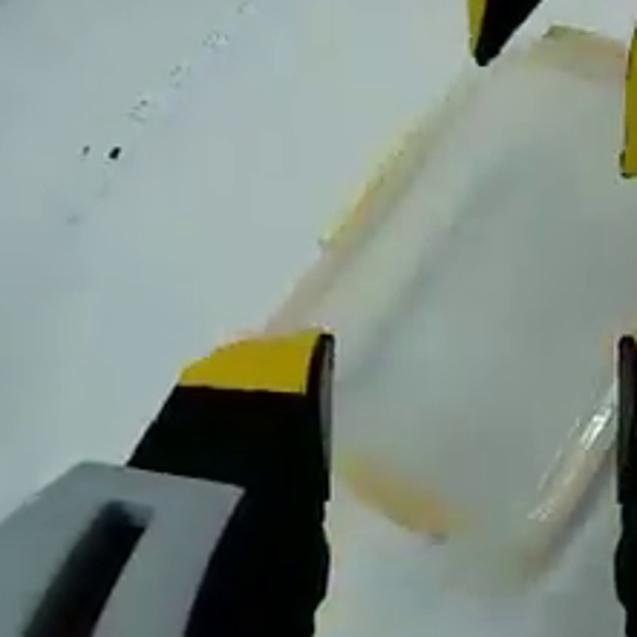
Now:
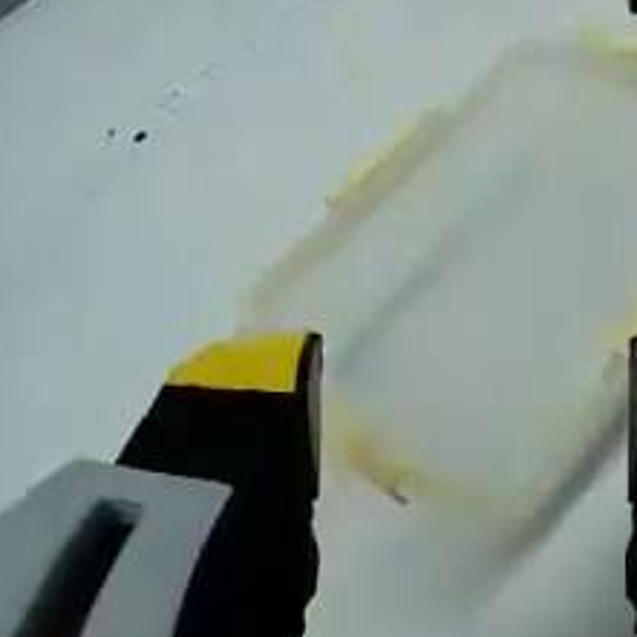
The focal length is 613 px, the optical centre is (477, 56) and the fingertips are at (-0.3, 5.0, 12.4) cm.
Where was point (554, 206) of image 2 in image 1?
[546, 216]
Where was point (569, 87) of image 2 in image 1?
[545, 87]
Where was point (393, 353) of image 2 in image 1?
[401, 387]
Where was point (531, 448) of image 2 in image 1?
[544, 477]
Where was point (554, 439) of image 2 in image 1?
[565, 467]
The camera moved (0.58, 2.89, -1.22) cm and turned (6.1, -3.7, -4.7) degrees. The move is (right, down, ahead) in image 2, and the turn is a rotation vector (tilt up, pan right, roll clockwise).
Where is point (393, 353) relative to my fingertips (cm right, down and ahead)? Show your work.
Same point in image 1: (401, 387)
Lens distortion: too large to triangulate
Estimated depth: about 22.1 cm
Right of the camera: about -3.3 cm
Down from the camera: about 11.8 cm
From the fingertips = (right, down, depth) - fingertips = (-3.3, 11.8, 22.1) - (-0.3, 5.0, 12.4) = (-3.0, 6.8, 9.7) cm
Between the fingers? no
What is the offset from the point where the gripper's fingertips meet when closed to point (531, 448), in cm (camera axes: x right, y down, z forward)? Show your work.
Same point in image 1: (544, 477)
Lens distortion: too large to triangulate
Estimated depth: about 17.9 cm
Right of the camera: about 1.9 cm
Down from the camera: about 13.5 cm
From the fingertips = (right, down, depth) - fingertips = (1.9, 13.5, 17.9) - (-0.3, 5.0, 12.4) = (2.2, 8.5, 5.5) cm
Between the fingers? no
